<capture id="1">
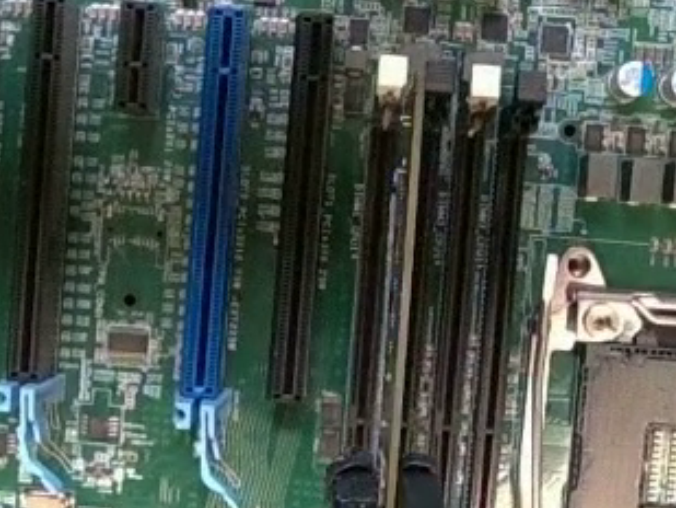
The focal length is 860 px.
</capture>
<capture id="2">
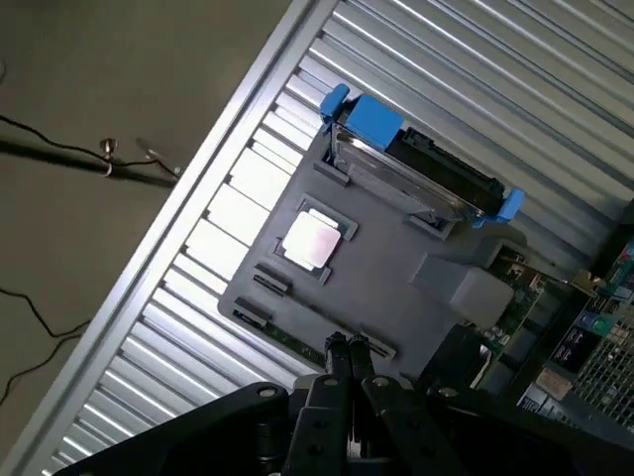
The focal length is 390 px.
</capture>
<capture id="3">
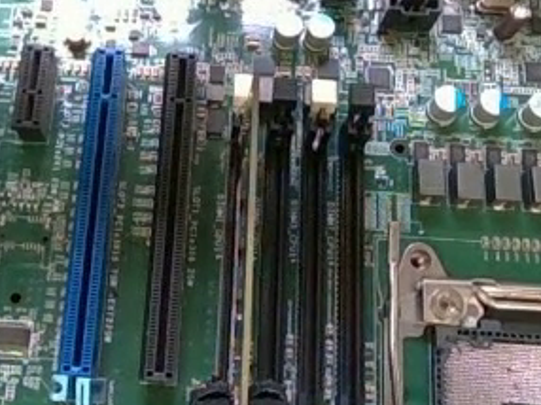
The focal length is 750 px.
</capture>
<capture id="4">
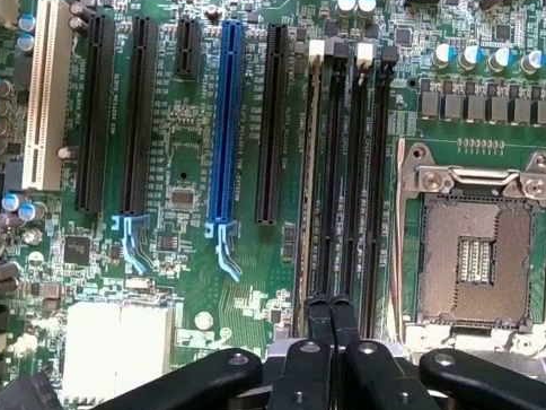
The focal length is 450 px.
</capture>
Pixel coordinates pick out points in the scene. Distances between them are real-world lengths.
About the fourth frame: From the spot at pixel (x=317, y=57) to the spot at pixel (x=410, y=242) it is 9.1 cm.
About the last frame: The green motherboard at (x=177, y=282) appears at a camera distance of 20.7 cm.
